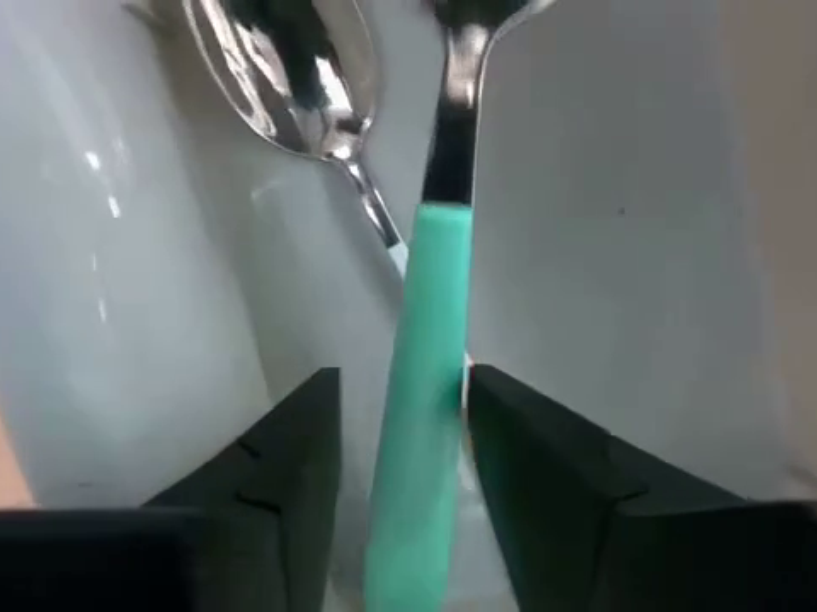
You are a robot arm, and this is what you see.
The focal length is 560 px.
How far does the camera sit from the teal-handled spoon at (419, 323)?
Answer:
9.9 centimetres
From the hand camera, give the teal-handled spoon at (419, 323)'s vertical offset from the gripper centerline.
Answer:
up 1.7 centimetres
